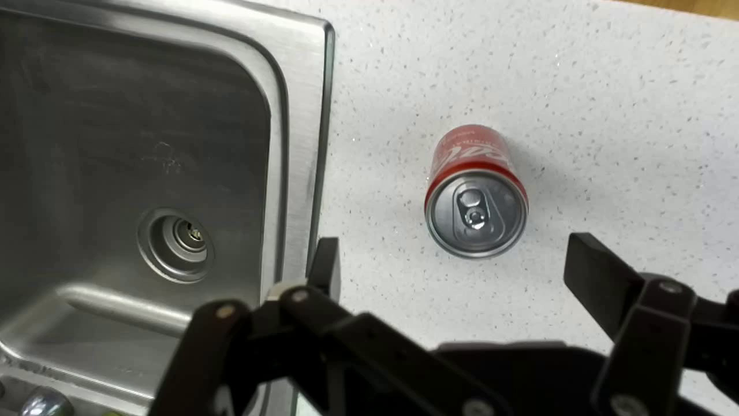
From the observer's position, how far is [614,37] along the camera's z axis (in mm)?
273

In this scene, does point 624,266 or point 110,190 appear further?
point 110,190

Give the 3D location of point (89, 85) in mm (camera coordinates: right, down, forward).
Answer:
(-336, -139, 498)

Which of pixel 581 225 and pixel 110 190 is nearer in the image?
pixel 581 225

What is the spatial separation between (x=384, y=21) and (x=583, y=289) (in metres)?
0.225

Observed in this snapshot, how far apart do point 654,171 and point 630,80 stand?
0.069 meters

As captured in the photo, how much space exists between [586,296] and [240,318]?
0.375ft

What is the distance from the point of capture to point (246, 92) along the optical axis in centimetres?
46.5

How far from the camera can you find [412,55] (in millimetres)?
300

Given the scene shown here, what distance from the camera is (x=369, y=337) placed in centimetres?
9.0

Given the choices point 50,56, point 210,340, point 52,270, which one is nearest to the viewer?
point 210,340

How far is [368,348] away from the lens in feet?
0.283

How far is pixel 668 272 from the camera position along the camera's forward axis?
0.327 meters

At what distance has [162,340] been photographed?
589 mm

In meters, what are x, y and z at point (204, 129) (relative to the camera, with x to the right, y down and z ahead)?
(-0.198, -0.087, 0.495)

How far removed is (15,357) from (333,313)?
675mm

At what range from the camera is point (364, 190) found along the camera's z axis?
1.144ft
